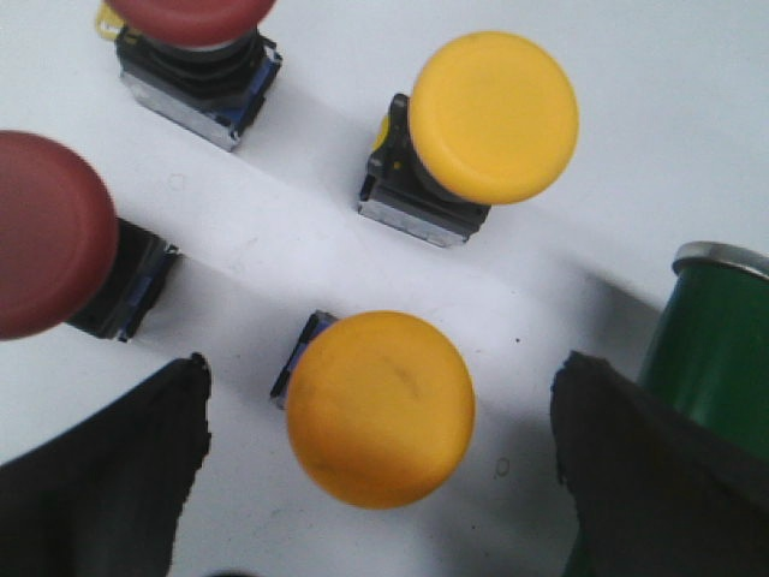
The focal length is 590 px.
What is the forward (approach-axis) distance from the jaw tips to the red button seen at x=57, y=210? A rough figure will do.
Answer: 1 cm
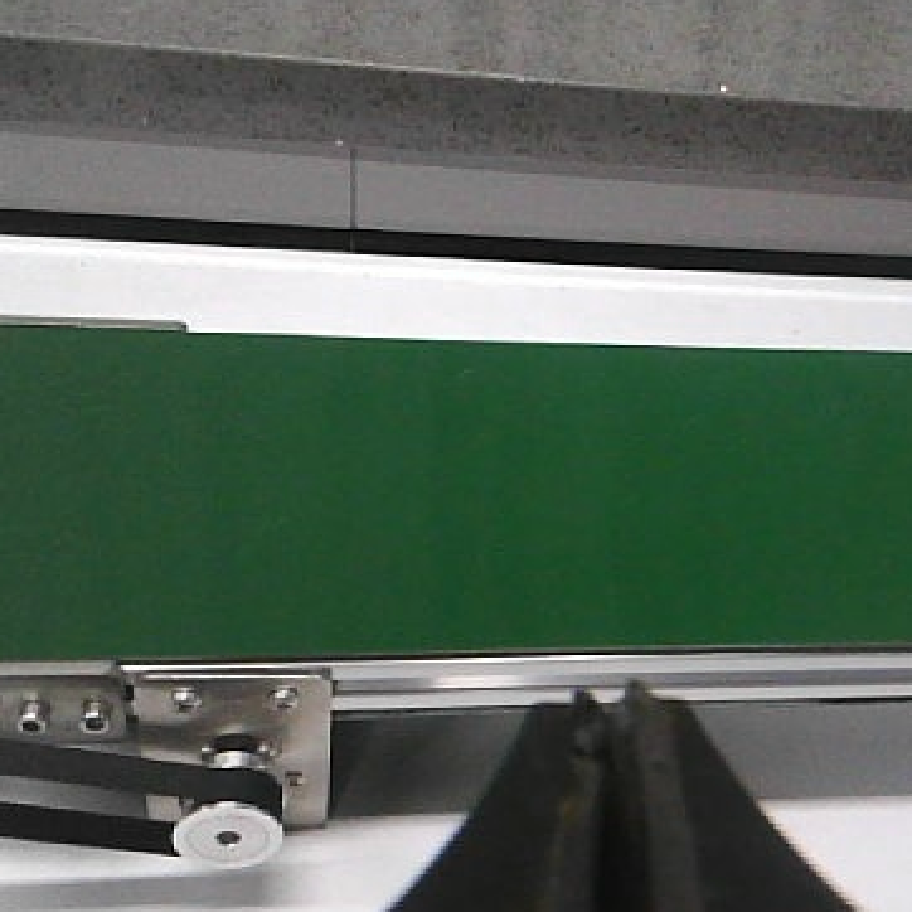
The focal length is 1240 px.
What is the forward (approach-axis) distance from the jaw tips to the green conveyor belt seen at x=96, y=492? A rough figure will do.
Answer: 25 cm
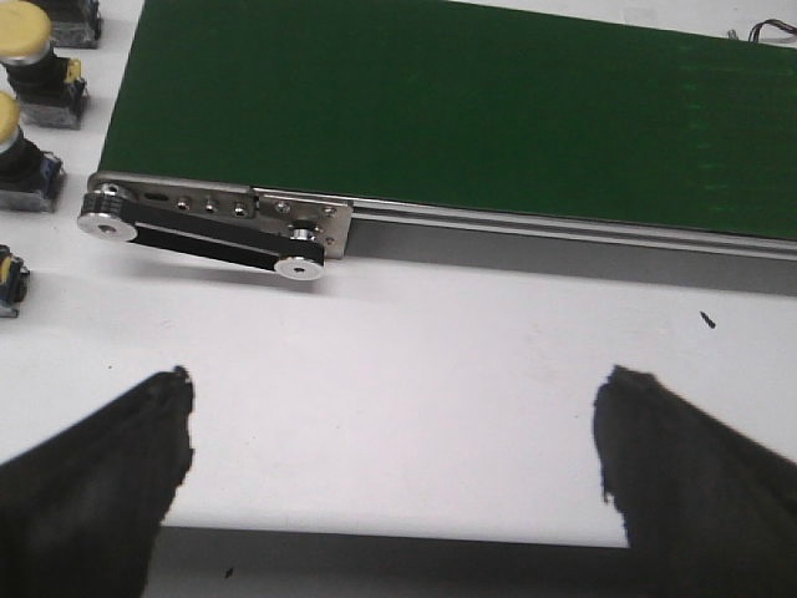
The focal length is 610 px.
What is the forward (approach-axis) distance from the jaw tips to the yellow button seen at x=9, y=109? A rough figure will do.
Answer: 23 cm
